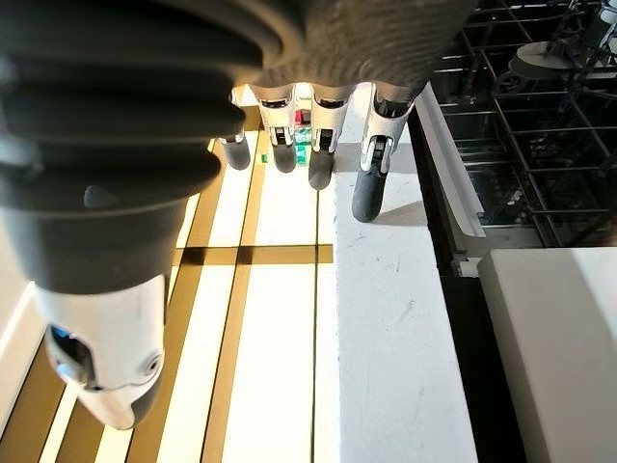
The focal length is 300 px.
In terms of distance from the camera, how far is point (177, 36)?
0.046 meters

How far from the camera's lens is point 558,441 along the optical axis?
10.2 cm

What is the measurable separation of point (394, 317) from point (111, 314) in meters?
0.088

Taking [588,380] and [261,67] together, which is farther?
[588,380]

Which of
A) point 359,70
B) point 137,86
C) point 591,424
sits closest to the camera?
point 137,86

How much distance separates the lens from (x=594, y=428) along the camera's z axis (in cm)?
10.3

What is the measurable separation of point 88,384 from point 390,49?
3.80 inches

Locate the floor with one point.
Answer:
(280, 319)

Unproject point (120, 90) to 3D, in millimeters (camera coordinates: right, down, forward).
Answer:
(-25, -22, 44)

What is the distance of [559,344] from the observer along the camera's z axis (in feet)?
0.387

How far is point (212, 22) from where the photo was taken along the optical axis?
0.156ft

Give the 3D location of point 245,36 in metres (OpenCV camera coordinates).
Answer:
(-0.008, -0.035, 0.052)

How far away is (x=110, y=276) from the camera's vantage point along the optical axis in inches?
2.27

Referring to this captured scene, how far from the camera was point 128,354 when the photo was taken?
0.070 meters

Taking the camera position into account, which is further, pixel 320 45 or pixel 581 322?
pixel 581 322

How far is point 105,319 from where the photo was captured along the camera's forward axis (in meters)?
0.062

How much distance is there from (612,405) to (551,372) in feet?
0.071
